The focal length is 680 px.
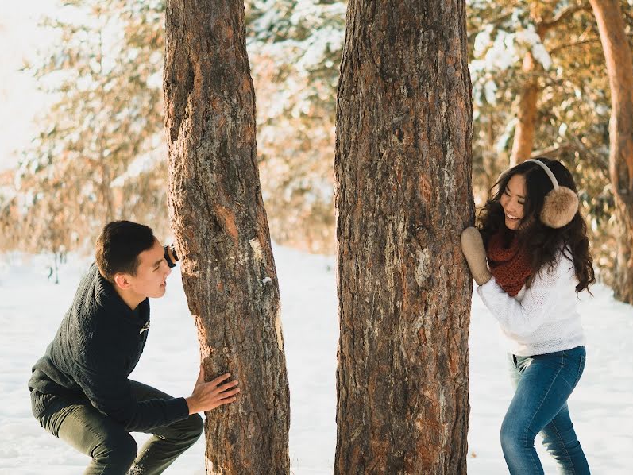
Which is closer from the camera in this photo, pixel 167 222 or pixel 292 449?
pixel 292 449

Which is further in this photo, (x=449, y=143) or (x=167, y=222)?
(x=167, y=222)

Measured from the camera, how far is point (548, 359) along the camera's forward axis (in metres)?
2.73

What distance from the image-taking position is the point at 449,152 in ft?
8.35

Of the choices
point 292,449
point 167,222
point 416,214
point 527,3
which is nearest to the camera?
point 416,214

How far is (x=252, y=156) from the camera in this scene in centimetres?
267

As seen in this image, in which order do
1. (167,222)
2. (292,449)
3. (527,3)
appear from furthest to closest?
(167,222), (527,3), (292,449)

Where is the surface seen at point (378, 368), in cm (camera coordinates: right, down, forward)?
(24, 50, 262)

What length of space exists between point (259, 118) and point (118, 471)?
9.65m

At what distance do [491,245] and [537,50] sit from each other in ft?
19.8

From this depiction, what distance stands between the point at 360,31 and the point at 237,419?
5.14ft

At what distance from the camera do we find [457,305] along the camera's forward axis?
2.59m

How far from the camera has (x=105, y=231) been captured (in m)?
2.70

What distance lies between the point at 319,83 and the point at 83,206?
4273 mm

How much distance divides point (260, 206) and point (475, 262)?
0.86m

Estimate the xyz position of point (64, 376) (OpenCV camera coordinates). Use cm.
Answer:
(-102, 57, 280)

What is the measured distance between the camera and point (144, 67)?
1088cm

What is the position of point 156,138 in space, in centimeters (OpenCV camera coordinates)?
(-293, -180, 1252)

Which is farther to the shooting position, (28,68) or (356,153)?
(28,68)

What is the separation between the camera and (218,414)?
2.68 meters

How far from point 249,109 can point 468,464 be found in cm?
231

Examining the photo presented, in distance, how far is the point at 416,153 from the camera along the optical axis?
8.28 feet

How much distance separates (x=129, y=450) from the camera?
8.69ft
